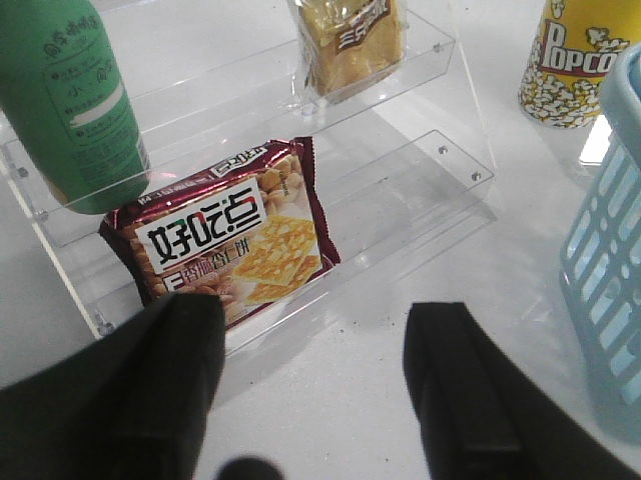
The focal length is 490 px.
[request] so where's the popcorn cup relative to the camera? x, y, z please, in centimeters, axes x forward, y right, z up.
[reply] (47.9, 24.2, 15.1)
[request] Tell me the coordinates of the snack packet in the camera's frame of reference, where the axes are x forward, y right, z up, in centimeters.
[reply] (32.4, -6.3, -1.9)
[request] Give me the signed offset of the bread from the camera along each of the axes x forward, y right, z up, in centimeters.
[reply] (35.1, 2.1, 12.6)
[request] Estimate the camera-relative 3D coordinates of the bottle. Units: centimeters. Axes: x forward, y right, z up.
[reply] (25.9, -13.4, 6.1)
